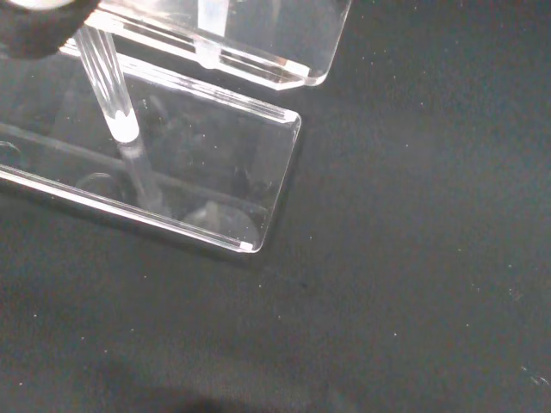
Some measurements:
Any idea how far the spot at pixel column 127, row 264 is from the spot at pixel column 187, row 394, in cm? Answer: About 7.9 cm.
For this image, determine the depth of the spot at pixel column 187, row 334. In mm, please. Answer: About 292 mm.
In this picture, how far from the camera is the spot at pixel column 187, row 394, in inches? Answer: About 11.1 in.
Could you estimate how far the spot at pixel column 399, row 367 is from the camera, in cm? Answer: About 30.0 cm.
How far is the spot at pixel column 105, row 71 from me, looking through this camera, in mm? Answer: About 251 mm.
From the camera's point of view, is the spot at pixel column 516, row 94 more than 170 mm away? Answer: Yes.
